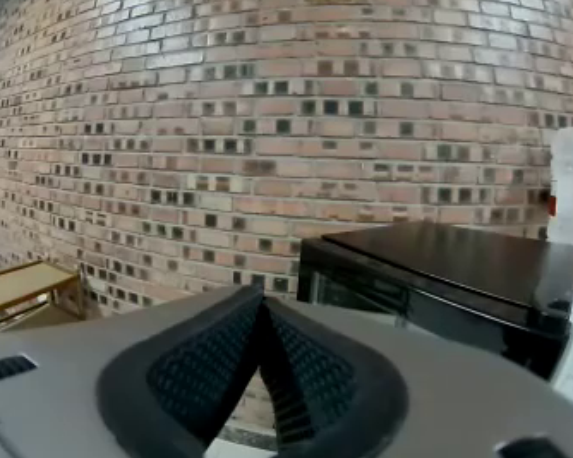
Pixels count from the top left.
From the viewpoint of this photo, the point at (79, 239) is 956 millimetres away.
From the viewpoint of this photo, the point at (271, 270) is 835 millimetres away.
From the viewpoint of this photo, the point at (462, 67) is 603 millimetres away.
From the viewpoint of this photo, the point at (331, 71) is 662 millimetres away.
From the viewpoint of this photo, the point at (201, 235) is 846 millimetres away.
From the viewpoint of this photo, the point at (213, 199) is 810 millimetres away.
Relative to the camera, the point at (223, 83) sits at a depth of 713 millimetres.
